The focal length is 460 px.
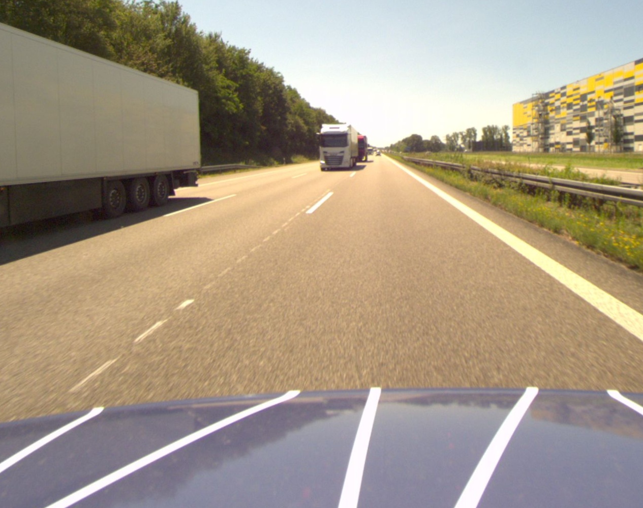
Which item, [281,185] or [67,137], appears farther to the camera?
[281,185]

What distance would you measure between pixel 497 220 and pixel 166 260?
677 centimetres

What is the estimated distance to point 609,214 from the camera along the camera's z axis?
10323mm

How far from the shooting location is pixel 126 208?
12966mm

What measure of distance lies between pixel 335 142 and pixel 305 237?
32.2 metres

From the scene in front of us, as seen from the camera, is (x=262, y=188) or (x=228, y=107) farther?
(x=228, y=107)

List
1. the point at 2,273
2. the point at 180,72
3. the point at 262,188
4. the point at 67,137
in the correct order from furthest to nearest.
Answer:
the point at 180,72
the point at 262,188
the point at 67,137
the point at 2,273

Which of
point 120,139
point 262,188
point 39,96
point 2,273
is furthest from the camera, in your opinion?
point 262,188

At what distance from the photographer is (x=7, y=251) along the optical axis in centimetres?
945

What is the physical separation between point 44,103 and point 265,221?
17.0ft

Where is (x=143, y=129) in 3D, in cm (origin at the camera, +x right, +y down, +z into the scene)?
(-496, -353, 1328)

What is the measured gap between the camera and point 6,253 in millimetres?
9287

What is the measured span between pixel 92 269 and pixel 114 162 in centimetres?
537

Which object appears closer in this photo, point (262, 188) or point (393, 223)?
point (393, 223)

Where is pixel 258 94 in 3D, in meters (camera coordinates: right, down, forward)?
(-8.15, -20.94, 59.56)

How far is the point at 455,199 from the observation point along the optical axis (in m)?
14.6

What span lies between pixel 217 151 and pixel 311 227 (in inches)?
1602

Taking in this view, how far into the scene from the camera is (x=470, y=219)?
1043 cm

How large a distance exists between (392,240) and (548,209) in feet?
16.9

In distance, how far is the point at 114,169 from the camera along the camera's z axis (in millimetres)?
12090

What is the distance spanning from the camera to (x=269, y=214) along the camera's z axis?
42.3ft

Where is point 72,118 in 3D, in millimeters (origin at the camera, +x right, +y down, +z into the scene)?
(-5348, -2989, 10372)

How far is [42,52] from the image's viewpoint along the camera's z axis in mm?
9320
